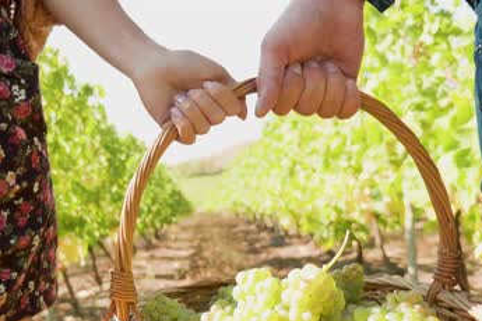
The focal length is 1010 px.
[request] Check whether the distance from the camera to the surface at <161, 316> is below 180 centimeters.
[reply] yep
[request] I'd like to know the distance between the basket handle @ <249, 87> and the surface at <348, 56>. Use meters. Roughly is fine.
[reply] approximately 0.12 meters
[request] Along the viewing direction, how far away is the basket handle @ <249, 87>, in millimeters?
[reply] approximately 909 millimeters
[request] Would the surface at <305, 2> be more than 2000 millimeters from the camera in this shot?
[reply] nope
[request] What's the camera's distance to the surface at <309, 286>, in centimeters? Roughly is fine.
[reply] approximately 86 centimeters
